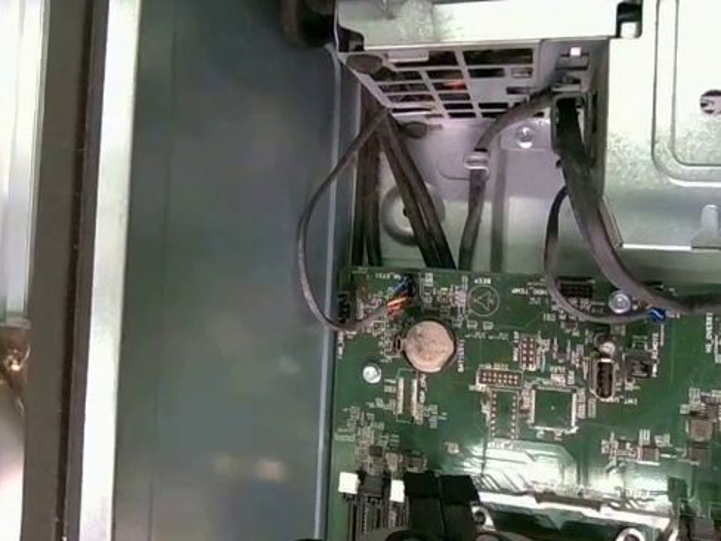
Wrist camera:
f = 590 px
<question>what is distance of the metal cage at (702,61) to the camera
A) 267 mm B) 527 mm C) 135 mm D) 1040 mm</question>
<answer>C</answer>
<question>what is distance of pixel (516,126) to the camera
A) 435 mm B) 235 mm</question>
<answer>B</answer>
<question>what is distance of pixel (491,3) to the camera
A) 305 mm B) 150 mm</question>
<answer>B</answer>
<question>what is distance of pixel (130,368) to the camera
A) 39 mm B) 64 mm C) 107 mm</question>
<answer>C</answer>
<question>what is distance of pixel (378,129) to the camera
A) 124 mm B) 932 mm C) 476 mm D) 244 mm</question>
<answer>D</answer>
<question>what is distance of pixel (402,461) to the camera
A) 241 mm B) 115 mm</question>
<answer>A</answer>
